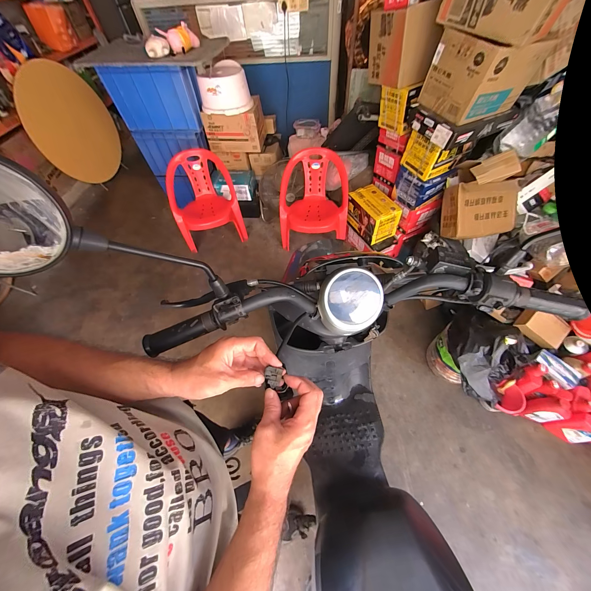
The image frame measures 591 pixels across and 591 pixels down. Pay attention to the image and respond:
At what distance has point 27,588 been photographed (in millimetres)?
135

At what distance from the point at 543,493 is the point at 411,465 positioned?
62.0 cm

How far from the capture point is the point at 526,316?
4.461ft

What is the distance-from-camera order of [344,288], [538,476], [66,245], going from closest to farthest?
[66,245]
[344,288]
[538,476]

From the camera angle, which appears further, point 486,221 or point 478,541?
point 486,221

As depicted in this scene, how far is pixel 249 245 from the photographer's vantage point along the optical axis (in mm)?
2111

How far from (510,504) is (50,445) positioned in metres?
1.75

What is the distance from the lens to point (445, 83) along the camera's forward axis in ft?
3.77

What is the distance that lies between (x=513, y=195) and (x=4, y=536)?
2040 mm

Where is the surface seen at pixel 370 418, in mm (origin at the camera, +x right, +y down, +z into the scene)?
(312, 515, 1041)

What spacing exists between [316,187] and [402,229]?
0.71m

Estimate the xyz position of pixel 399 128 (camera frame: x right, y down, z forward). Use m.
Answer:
(0.616, -0.990, 1.474)

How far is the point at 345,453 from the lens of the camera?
0.96 m

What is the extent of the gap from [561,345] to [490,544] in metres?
1.03

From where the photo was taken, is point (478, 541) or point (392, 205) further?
point (392, 205)

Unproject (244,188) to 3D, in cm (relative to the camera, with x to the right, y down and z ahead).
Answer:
(-41.6, -86.8, 201.8)

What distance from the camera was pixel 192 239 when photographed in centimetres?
207.1

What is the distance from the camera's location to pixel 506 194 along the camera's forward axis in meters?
1.42

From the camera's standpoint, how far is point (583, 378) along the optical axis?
1.20 meters

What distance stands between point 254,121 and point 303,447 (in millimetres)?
2040

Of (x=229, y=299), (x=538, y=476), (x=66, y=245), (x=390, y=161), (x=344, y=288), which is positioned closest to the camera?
(x=66, y=245)

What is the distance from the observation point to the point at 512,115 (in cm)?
131.3

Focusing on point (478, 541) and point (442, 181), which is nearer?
point (478, 541)
